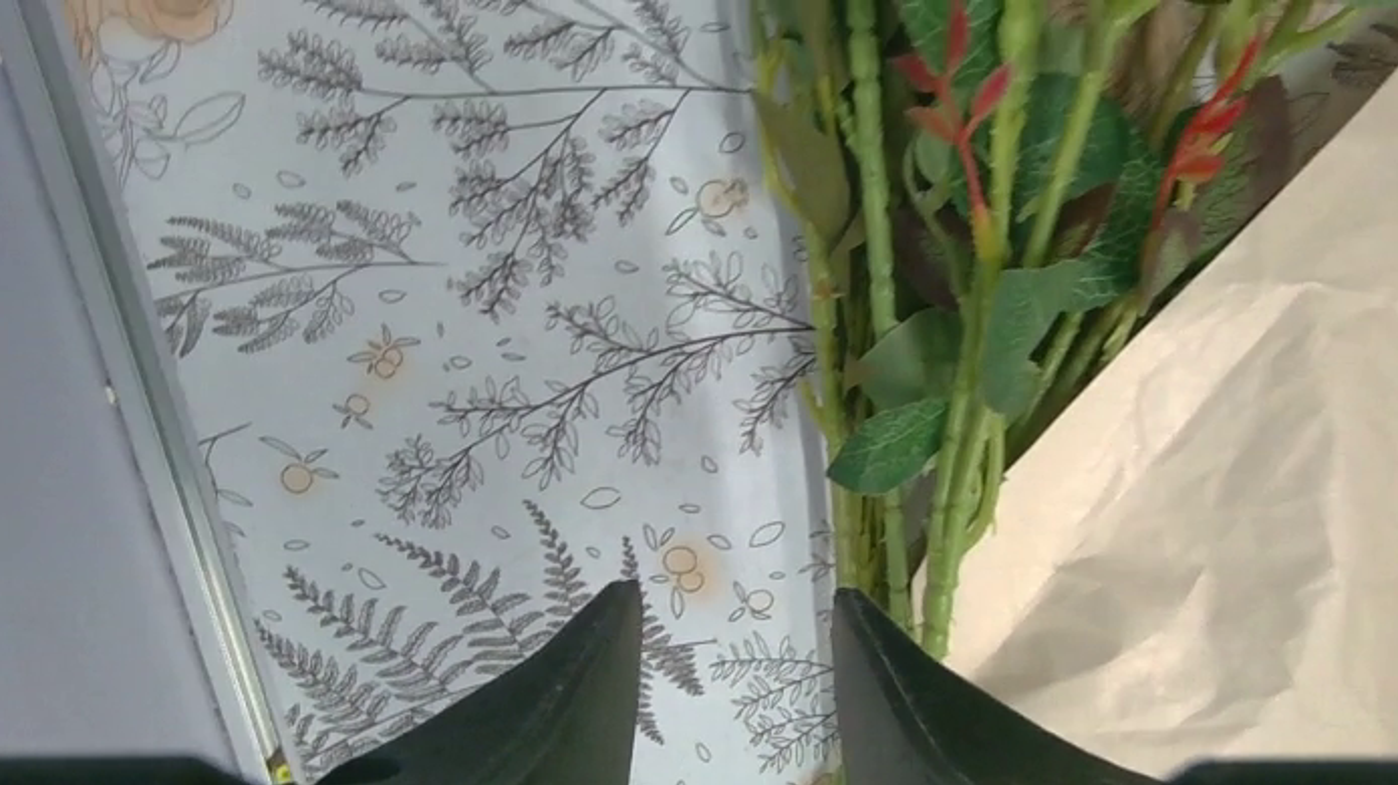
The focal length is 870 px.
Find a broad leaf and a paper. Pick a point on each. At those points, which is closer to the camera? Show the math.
Broad leaf: at (889, 451), depth: about 17.9 cm
Paper: at (1286, 572), depth: about 20.6 cm
Compare the depths: 17.9 < 20.6
Closer to the camera: broad leaf
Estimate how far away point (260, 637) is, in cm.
24.3
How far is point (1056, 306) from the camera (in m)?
0.176
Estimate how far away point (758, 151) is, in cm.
21.1
